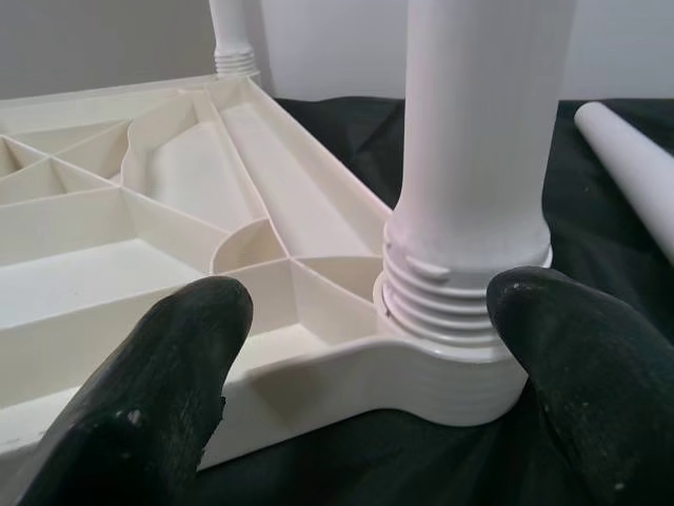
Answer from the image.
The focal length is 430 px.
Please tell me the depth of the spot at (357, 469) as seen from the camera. 12.5 cm
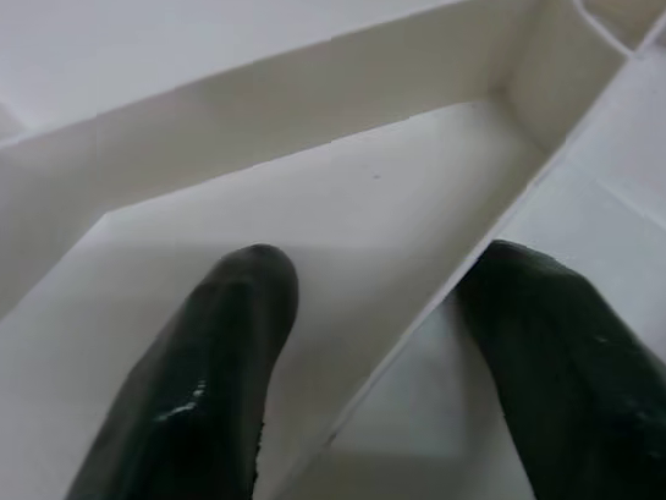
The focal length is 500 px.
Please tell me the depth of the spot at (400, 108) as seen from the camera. 11.2 cm
